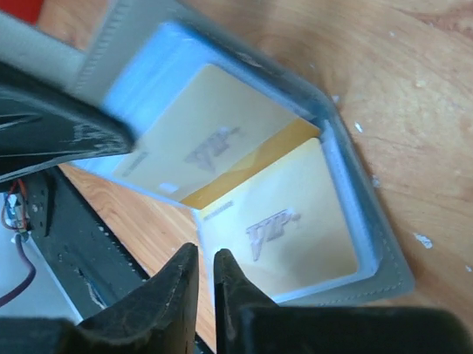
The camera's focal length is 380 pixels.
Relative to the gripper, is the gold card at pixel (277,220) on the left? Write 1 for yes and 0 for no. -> 0
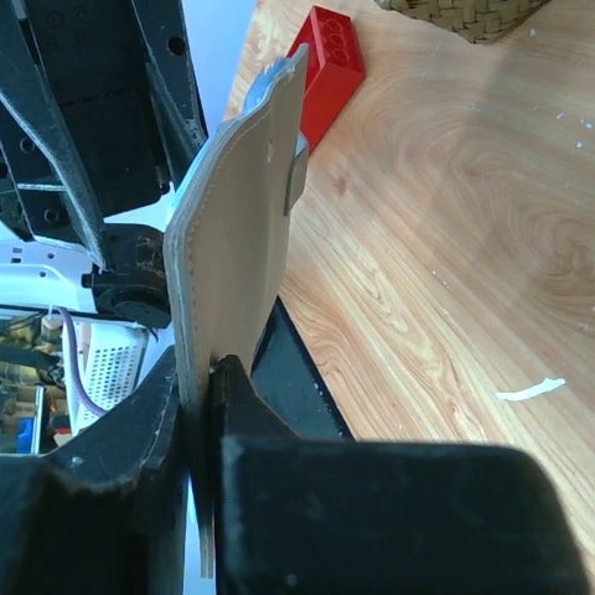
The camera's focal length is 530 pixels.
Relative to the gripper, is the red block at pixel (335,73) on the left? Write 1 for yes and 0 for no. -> 0
